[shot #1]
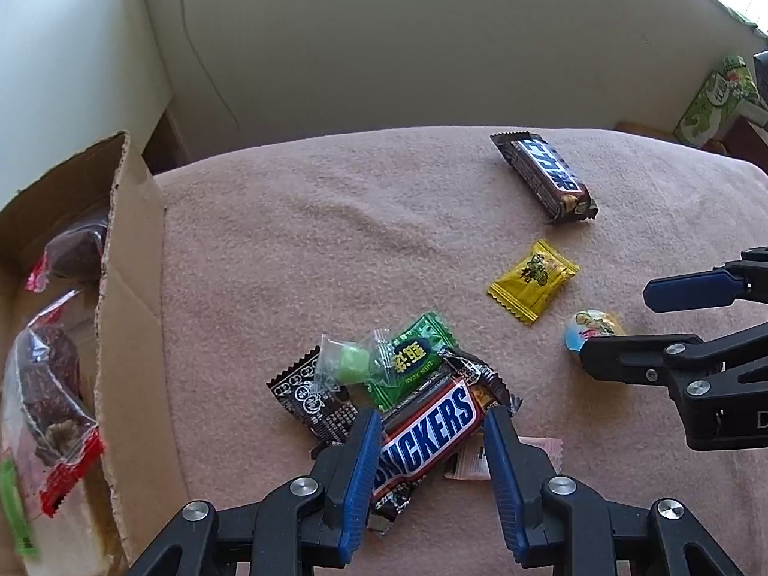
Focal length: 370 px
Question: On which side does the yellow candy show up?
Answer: right

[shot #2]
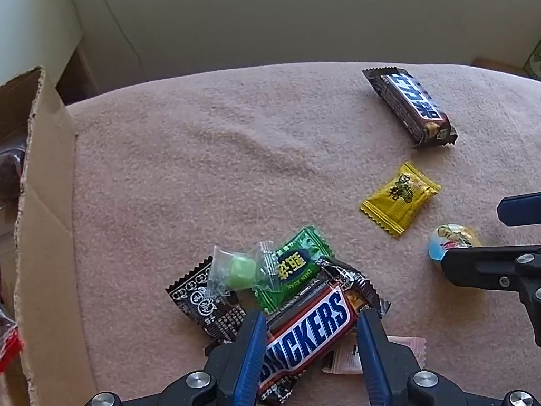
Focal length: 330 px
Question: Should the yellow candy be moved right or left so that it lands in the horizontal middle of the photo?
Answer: left

